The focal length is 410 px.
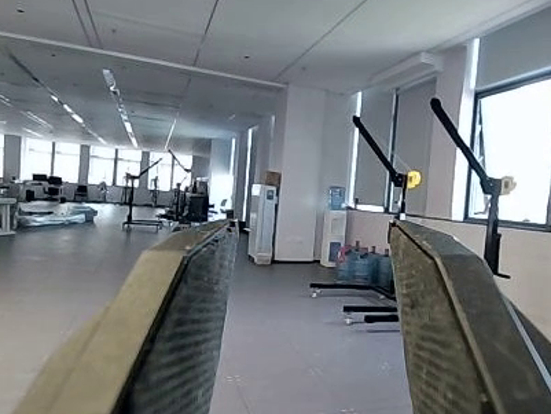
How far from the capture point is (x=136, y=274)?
74mm

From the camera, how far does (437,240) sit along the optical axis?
7.6 cm

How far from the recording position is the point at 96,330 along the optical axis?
0.066 m

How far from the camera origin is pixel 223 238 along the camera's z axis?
8.9cm

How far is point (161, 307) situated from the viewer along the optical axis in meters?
0.067

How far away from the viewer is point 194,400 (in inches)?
3.06
